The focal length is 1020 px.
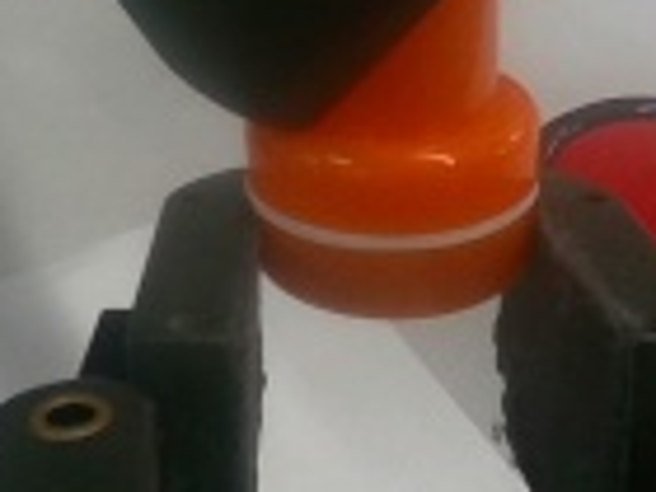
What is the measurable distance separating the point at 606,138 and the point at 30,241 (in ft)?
0.397

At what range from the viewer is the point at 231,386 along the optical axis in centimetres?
7.4

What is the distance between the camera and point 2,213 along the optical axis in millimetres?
206

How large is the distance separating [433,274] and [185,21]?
0.090 feet

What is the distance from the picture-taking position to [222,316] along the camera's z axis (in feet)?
0.245

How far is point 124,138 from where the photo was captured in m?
0.223

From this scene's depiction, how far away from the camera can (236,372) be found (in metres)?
0.074

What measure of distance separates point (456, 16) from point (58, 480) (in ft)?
0.152

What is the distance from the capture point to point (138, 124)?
0.742 ft

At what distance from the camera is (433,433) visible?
0.591 feet

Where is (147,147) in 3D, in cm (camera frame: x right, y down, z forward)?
(-4.0, -2.2, 22.2)

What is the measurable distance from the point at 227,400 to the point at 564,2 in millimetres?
223

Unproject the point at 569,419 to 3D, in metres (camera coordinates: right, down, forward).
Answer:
(0.019, 0.014, 0.083)

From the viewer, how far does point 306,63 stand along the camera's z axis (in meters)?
0.079

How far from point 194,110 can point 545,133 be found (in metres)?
0.078

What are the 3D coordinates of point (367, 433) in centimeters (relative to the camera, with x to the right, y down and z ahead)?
(0.7, 3.2, 17.9)

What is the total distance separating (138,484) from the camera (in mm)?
63
